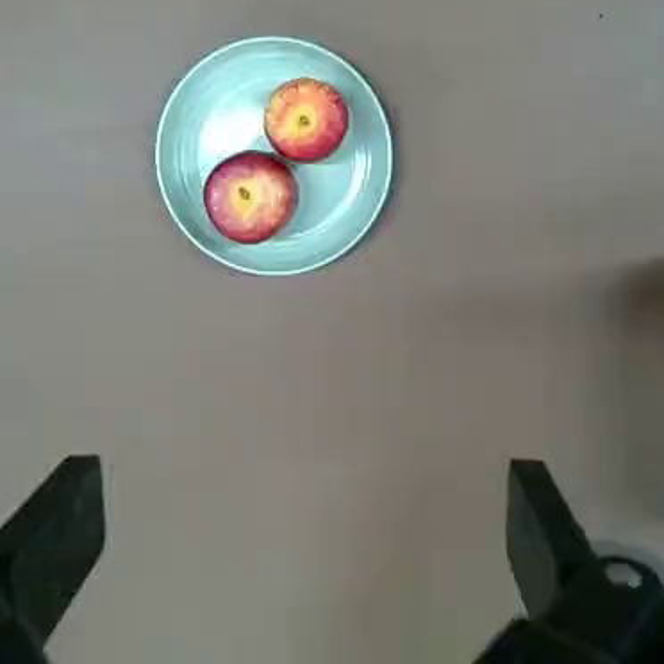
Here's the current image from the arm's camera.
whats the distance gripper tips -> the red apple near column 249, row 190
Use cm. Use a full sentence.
Measured from the fingertips, the red apple near column 249, row 190 is 40.6 centimeters away.
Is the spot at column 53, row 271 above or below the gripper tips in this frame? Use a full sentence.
In the frame, the spot at column 53, row 271 is above the gripper tips.
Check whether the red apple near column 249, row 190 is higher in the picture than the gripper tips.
Yes.
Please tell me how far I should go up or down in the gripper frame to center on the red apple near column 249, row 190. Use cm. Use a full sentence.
The gripper's vertical error to the red apple near column 249, row 190, expressed in its own frame, is 4.4 centimeters up.
